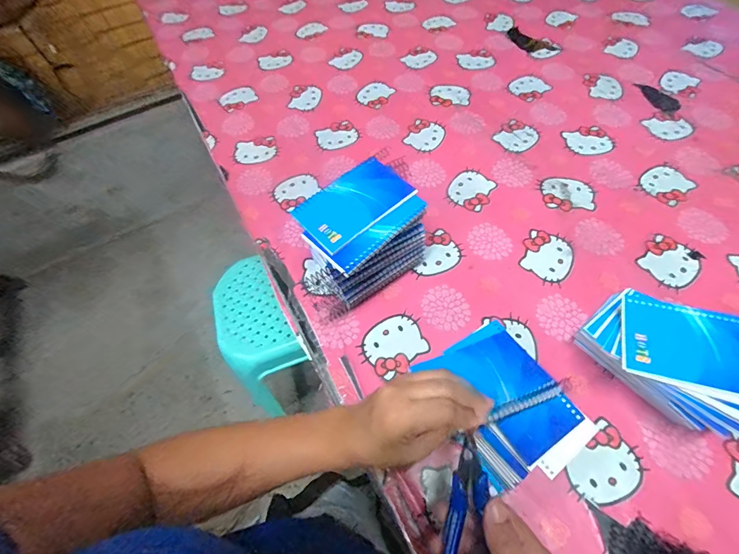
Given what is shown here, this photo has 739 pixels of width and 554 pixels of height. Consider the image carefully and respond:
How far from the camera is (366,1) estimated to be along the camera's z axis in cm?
97.8

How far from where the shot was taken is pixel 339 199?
44.4 cm

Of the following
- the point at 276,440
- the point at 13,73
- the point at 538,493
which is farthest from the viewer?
the point at 13,73

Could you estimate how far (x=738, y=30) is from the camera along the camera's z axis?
755 mm

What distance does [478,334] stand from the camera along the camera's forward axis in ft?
1.38

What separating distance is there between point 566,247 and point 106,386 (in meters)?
1.58

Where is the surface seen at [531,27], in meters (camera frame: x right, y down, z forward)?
(0.391, -0.601, 0.846)

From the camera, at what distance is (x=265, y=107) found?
0.79m

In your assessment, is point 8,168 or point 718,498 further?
point 8,168

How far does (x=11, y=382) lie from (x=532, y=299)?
1727 mm

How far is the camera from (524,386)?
0.36 m

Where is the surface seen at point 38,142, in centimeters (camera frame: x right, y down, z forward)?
(-111.6, -46.0, 132.4)

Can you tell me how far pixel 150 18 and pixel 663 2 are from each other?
140.4 cm

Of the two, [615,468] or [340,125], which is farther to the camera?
[340,125]

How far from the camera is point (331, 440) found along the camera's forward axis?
33.2cm

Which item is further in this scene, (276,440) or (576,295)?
(576,295)

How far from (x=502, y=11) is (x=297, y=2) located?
0.56m

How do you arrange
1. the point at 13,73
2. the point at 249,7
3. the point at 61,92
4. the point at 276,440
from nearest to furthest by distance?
the point at 276,440 < the point at 249,7 < the point at 13,73 < the point at 61,92

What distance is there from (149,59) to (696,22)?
170.9 cm

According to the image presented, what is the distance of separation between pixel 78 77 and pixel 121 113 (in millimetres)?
174

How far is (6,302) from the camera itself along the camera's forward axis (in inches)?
60.76

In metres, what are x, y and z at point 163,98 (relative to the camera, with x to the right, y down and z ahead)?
(-0.795, -0.697, 1.473)

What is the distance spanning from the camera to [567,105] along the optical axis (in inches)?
27.19
